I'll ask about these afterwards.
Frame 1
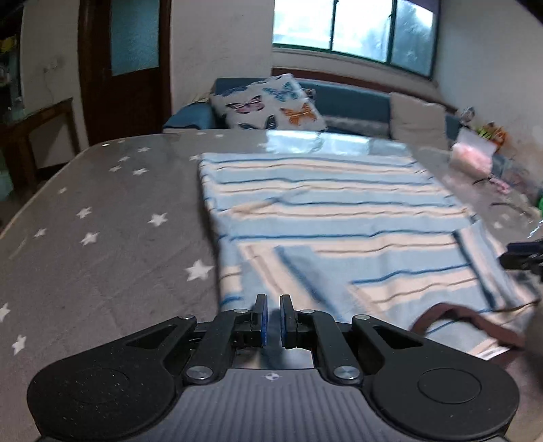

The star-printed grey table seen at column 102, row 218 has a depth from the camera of 10 inches.
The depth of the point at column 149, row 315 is 7 inches.
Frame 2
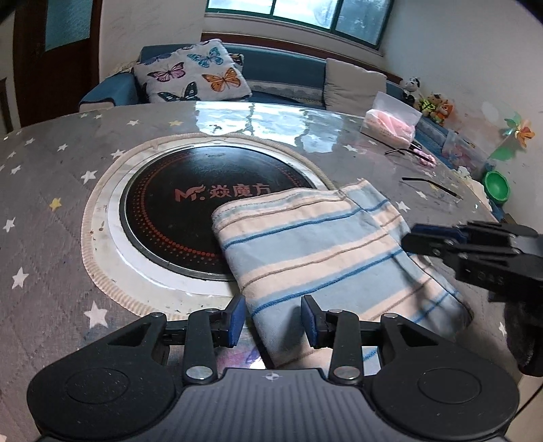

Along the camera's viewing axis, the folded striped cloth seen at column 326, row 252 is 8 inches out.
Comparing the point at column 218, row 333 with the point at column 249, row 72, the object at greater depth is the point at column 249, row 72.
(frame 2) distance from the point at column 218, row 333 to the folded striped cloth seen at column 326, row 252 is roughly 5 inches
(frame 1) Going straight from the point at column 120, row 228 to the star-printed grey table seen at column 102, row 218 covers 2 inches.
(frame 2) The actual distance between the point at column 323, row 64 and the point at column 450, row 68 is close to 49 inches.
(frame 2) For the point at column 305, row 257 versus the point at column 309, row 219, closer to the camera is the point at column 305, row 257.
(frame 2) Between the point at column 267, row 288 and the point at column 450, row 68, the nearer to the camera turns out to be the point at column 267, row 288.
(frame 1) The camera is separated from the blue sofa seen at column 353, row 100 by 66 inches.
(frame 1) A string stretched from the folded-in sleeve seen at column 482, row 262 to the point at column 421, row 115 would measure 78 inches.
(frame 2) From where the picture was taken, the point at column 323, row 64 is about 62 inches away.
